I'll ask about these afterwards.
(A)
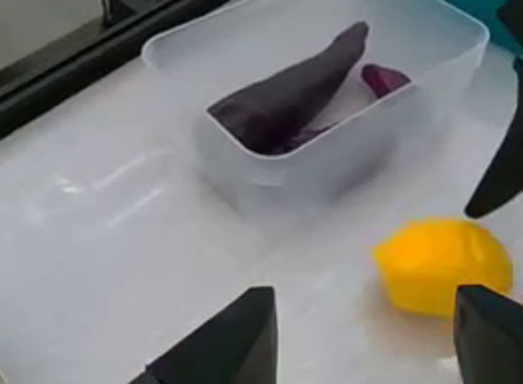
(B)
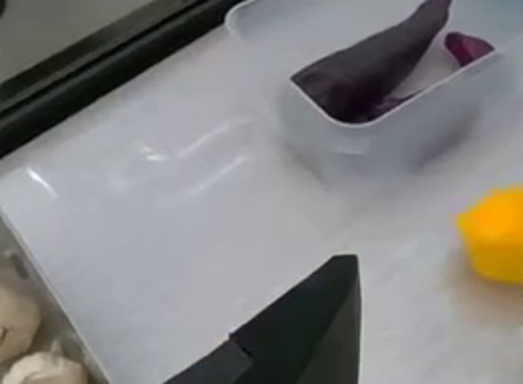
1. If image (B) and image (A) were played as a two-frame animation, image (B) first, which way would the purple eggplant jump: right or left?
left
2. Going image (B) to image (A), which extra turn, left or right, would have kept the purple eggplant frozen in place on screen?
left
